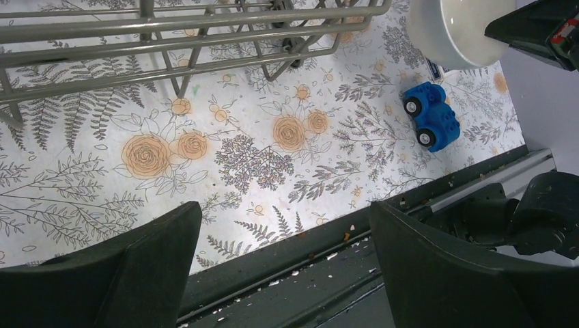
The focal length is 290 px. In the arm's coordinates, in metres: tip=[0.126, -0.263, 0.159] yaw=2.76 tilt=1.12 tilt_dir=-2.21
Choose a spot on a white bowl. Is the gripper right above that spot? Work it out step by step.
White bowl: at (447, 49)
Going straight down, the gripper lands at: (216, 211)
Offset right in the picture ≈ 0.176 m
Offset up in the picture ≈ 0.149 m
Picture right, in the arm's axes = (cos(yaw), sin(yaw)) = (cos(2.76), sin(2.76)) = (-0.928, 0.372)
Picture up, in the arm's axes = (-sin(yaw), cos(yaw)) = (-0.372, -0.928)
Move = offset right × picture right + offset up × picture up = 0.176 × (-0.928, 0.372) + 0.149 × (-0.372, -0.928) = (-0.219, -0.073) m
Target = tip + move = (0.126, -0.263) + (-0.219, -0.073) = (-0.093, -0.336) m
Length of the move = √((-0.219)² + (-0.073)²) = 0.231 m
Lined up (within 0.02 m)? 0.231 ≥ 0.02, so no
